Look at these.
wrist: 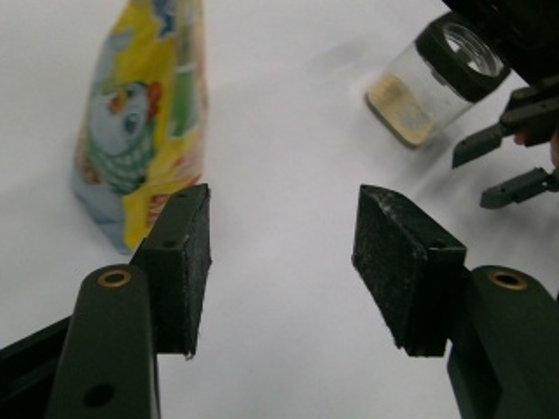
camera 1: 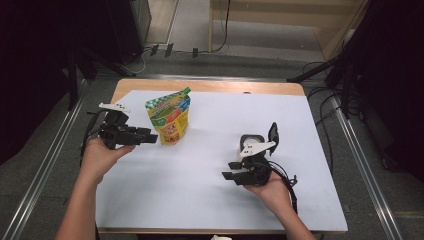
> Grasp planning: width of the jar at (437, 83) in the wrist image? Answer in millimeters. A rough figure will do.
approx. 69 millimeters
